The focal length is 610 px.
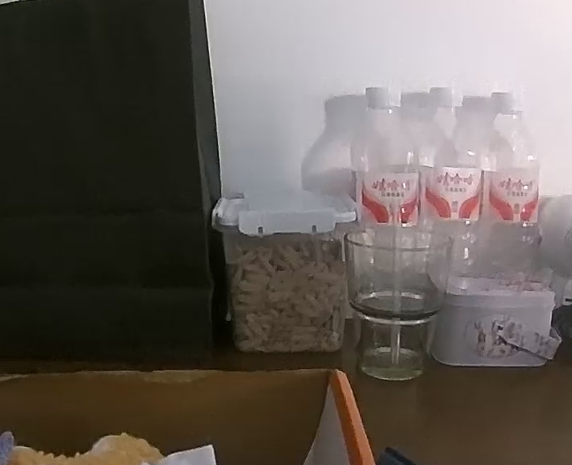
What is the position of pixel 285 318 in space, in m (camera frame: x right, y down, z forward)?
(0.000, 0.072, 0.513)

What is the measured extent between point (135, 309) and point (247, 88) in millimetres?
242

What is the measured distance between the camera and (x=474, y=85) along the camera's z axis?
58.1 cm

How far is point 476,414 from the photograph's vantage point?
0.410 m

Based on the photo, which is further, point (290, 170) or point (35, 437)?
point (290, 170)

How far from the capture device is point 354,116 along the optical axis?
58.0 centimetres

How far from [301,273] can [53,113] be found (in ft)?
0.815

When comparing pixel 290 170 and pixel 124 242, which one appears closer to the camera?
pixel 124 242

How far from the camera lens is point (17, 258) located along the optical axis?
0.500 meters

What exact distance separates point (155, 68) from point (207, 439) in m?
0.291

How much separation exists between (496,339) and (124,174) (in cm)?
33.8

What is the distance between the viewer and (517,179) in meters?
0.548

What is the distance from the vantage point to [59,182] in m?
0.487

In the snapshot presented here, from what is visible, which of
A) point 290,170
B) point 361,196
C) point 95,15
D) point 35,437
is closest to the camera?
point 35,437

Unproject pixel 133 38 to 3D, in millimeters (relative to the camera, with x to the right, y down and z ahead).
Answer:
(-118, -160, 464)

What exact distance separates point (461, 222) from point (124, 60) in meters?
0.330

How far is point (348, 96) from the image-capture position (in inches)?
22.94

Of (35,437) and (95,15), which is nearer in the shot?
(35,437)

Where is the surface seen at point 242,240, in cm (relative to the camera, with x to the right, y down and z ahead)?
(-3.6, 0.7, 49.7)

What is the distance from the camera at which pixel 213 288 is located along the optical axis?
1.637ft

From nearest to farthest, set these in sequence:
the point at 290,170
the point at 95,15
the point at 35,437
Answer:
the point at 35,437
the point at 95,15
the point at 290,170

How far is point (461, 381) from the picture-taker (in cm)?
46.1

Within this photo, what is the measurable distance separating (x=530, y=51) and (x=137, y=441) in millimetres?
530
